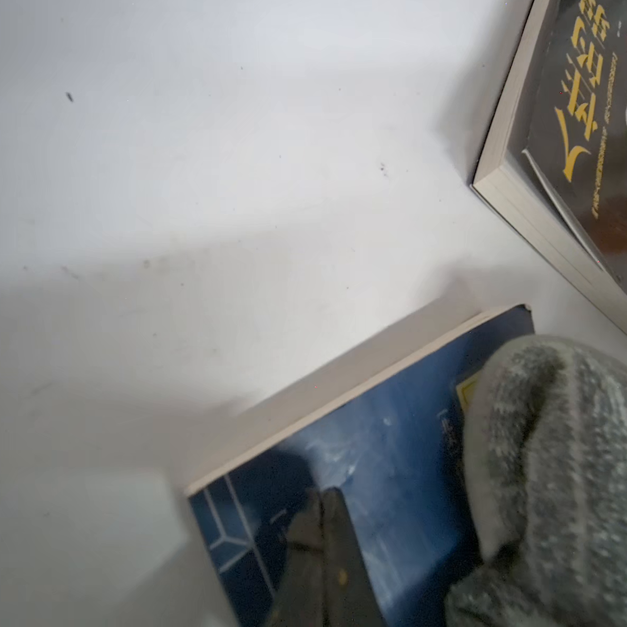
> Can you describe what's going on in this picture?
Two paperback books lie on a white, slightly marked surface, one with a blue cover and the other with a dark cover and gold lettering. A dark gripper tip reaches over the blue one from the bottom edge. A bunched grey fabric item sits at the lower right, covering part of the blue cover.
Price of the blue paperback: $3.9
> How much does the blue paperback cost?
It costs $3.9.
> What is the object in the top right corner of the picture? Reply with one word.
Book
> How close are the fingertips to the bunched grey cloth seen at <610, 476>, distance-wise? Round it.
~0.07 meters
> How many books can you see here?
There are two books.
